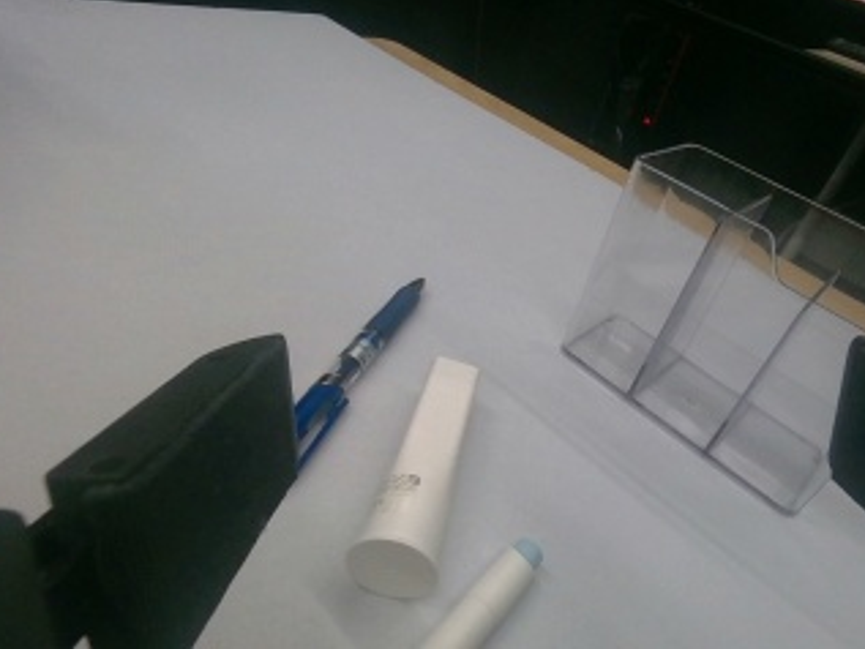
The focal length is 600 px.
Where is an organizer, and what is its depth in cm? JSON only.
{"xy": [740, 284], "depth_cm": 22.3}
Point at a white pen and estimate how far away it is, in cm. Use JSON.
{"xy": [478, 614], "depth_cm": 16.8}
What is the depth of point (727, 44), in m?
1.116
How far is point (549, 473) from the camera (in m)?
0.228
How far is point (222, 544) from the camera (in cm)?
7.1
